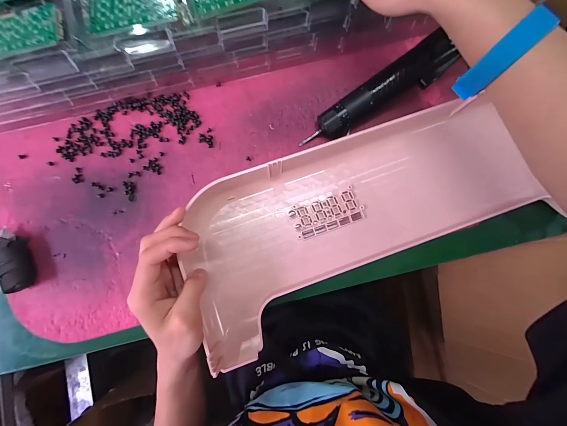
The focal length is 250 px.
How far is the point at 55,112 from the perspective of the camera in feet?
0.987

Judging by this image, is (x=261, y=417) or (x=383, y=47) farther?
(x=383, y=47)

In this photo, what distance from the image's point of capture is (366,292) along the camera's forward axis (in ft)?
1.498

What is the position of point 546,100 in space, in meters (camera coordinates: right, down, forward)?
(0.192, -0.082, 0.184)

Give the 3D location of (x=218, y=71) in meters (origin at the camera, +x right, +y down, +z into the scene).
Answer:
(-0.082, -0.179, 0.319)

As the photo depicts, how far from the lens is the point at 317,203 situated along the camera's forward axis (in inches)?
11.98

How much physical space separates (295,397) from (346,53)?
0.449m

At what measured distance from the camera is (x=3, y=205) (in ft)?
0.973

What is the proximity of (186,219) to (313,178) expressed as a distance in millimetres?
157

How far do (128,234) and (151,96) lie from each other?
0.175m

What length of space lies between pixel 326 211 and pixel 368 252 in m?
0.068

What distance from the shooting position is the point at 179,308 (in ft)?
0.737

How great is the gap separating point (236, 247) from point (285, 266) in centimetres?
6.1

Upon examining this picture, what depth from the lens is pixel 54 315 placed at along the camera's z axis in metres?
0.283

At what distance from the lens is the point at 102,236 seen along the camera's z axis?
295 mm

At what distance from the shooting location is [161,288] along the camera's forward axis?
0.234 meters

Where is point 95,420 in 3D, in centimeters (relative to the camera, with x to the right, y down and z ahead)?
(-56.5, 62.3, 75.6)

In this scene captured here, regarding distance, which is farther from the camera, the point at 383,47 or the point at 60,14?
the point at 383,47

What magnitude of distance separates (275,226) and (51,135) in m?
0.294

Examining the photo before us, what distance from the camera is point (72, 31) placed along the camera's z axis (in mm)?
261
